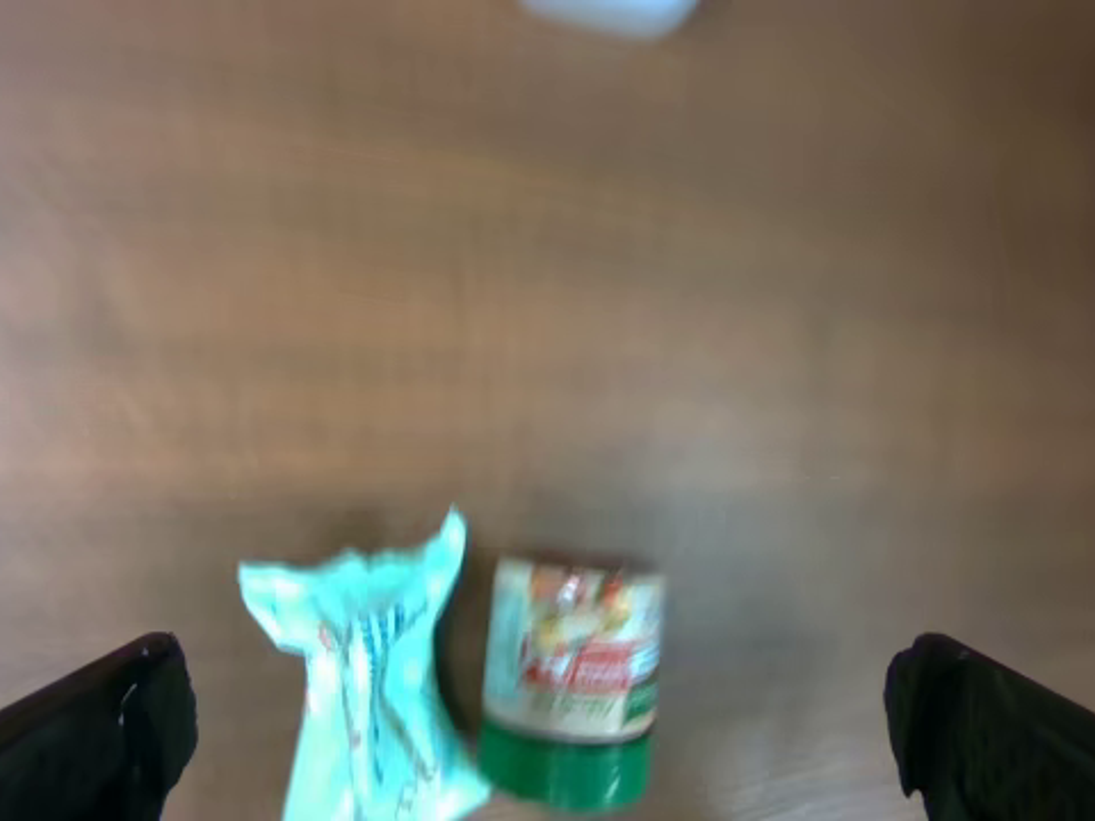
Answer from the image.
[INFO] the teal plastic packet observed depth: 26.6 centimetres
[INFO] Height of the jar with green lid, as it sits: 6.7 centimetres
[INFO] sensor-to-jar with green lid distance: 27.2 centimetres
